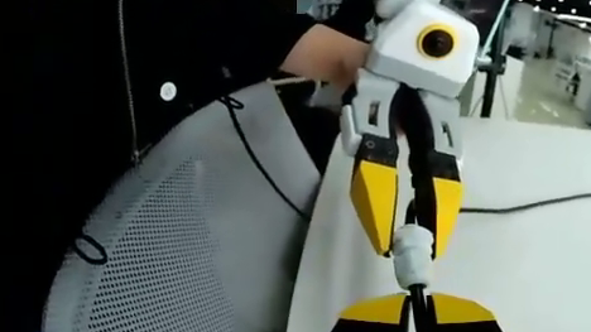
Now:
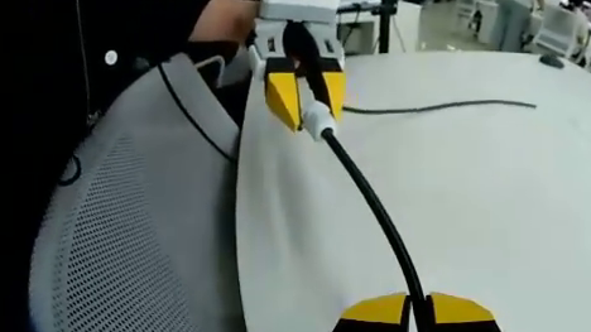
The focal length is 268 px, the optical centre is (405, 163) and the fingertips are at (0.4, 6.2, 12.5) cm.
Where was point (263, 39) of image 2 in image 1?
[364, 101]
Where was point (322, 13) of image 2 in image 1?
[444, 83]
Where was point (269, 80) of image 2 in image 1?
[360, 170]
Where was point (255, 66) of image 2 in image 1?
[347, 135]
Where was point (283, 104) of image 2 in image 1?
[371, 213]
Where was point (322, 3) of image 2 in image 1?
[448, 71]
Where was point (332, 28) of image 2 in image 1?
[454, 106]
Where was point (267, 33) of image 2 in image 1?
[371, 94]
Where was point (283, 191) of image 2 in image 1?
[352, 274]
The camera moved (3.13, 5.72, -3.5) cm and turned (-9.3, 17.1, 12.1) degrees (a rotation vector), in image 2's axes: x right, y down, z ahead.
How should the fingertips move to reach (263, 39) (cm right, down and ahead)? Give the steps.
In image 1: (364, 101)
Lens distortion: too large to triangulate
Depth: about 19.4 cm
Right of the camera: about -12.6 cm
Down from the camera: about -11.0 cm
Offset = (right, down, depth) - fingertips = (-12.6, -11.0, 19.4) - (0.4, 6.2, 12.5) = (-13.0, -17.2, 6.9) cm
Between the fingers? no
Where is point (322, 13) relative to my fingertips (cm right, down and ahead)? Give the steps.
In image 1: (444, 83)
Lens distortion: too large to triangulate
Depth: about 22.5 cm
Right of the camera: about -8.2 cm
Down from the camera: about -14.9 cm
Offset = (right, down, depth) - fingertips = (-8.2, -14.9, 22.5) - (0.4, 6.2, 12.5) = (-8.6, -21.1, 10.0) cm
Between the fingers? no
